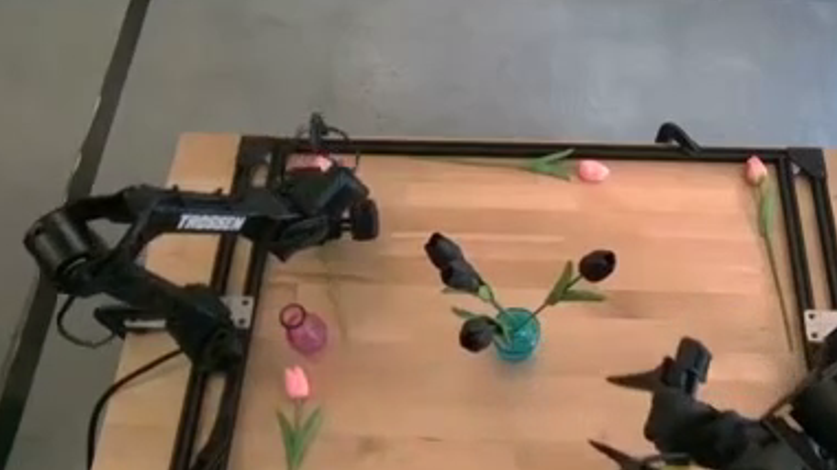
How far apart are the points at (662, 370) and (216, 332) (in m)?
0.591
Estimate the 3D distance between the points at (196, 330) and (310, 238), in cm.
18.7
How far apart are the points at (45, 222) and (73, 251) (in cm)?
4.6
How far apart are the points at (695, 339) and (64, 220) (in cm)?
64.3
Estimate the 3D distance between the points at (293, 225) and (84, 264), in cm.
25.2
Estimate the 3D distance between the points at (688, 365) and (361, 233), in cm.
57.0
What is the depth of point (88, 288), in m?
0.701
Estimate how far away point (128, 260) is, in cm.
71.7
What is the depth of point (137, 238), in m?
0.719
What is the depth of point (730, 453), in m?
0.636
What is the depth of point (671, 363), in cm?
70.5
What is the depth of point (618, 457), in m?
0.699
